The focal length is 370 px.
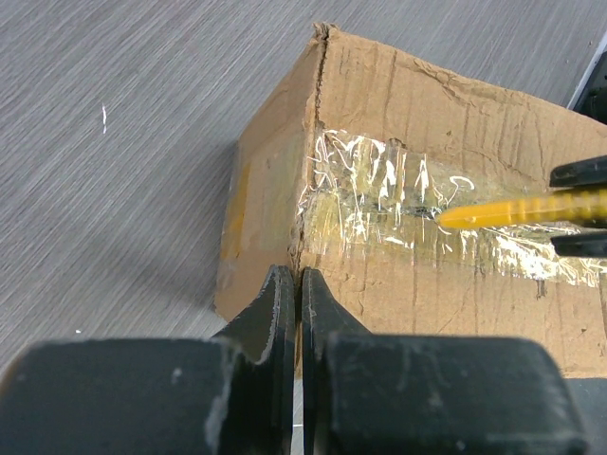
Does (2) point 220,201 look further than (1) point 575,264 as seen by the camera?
Yes

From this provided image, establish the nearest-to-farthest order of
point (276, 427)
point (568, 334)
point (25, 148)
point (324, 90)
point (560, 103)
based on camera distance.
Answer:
point (276, 427)
point (324, 90)
point (568, 334)
point (25, 148)
point (560, 103)

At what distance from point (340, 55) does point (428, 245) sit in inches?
3.60

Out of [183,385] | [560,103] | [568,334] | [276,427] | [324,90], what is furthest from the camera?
[560,103]

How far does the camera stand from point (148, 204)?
0.29 m

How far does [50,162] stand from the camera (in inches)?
10.58

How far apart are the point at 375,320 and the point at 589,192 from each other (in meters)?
0.09

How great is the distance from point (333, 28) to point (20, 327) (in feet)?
0.91

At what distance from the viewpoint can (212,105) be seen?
0.32 meters

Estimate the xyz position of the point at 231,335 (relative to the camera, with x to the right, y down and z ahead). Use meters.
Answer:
(-0.016, 0.023, 0.081)

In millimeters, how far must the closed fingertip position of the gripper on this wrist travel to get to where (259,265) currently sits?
37

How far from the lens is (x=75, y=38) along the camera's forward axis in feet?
0.92

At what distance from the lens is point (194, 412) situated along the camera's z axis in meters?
0.03

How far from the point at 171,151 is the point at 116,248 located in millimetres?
88

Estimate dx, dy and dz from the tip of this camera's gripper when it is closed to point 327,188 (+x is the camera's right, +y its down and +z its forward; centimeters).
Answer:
(1.3, -3.5, 0.2)

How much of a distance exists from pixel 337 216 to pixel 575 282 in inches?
5.67

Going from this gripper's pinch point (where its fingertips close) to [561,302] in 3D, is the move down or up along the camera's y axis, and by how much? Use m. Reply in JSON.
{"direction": "down", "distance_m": 0.020}

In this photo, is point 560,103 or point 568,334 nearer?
point 568,334

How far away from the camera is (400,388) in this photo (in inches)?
1.24

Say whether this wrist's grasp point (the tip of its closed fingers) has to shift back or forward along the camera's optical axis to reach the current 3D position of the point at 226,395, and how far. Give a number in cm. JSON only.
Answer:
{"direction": "back", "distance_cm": 11.4}

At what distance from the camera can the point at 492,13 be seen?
445mm

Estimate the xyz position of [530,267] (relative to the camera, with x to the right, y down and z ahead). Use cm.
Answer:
(11.6, 2.0, 18.9)

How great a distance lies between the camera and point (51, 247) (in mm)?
265

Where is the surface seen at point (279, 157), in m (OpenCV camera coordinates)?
(-0.012, -0.034, 0.178)

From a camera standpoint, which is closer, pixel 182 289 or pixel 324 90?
pixel 324 90

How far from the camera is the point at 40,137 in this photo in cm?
26.8

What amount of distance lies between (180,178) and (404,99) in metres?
0.20
